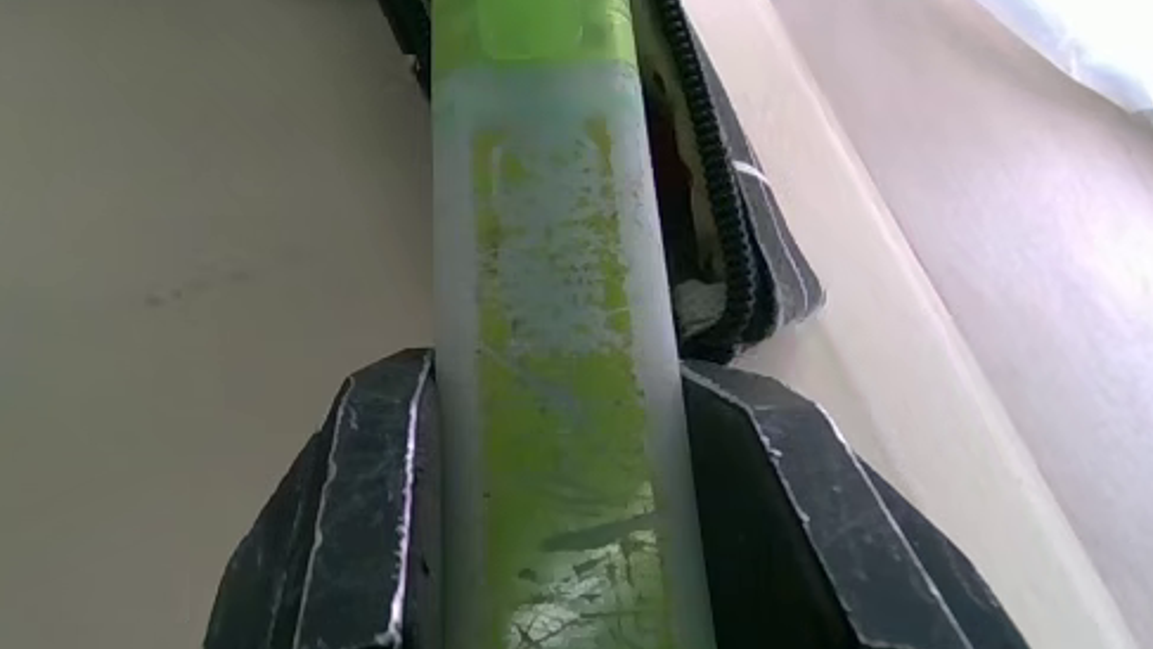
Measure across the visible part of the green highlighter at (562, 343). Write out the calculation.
True span ≈ 2.3 cm
Opposite edges: (436, 347), (673, 340)
Apparent span = √((673 − 436)² + (347 − 340)²) = 237 px
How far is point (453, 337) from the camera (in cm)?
9.0
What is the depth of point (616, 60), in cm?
10.3
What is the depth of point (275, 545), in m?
0.06
